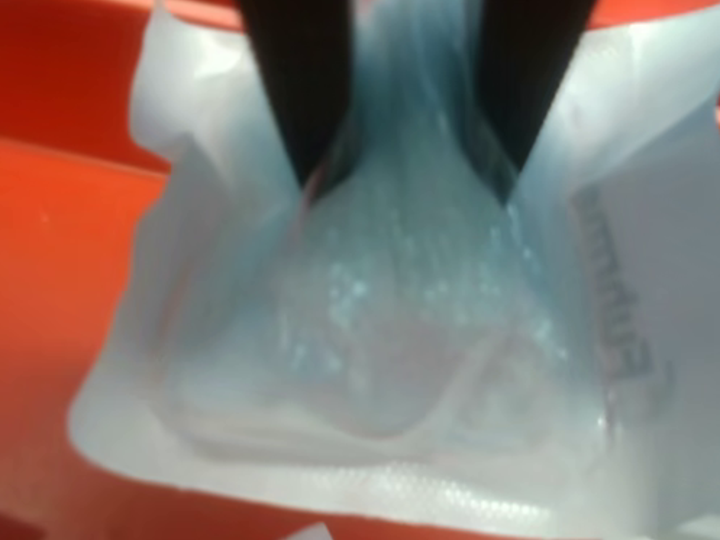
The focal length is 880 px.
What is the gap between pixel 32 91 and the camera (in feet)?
0.754

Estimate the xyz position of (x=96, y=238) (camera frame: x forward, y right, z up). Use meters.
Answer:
(0.237, -0.070, 0.008)

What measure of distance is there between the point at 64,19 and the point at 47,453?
10.0cm

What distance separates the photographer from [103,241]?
0.236m

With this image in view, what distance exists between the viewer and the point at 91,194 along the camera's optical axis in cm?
24.4

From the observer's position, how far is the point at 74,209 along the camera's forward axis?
0.241 metres

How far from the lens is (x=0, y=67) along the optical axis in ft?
0.738

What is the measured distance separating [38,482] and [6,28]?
10.6cm

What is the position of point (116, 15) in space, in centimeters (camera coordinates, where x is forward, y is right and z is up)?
(20.1, -5.5, 5.7)

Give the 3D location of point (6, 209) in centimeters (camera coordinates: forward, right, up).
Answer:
(23.9, -9.4, 1.6)

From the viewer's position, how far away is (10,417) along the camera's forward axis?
0.210 m

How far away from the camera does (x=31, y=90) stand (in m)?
0.230

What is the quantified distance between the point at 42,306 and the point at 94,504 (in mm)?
54

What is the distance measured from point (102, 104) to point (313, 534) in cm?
12.0

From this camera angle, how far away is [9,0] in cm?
20.4

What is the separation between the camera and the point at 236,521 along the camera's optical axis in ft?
0.656
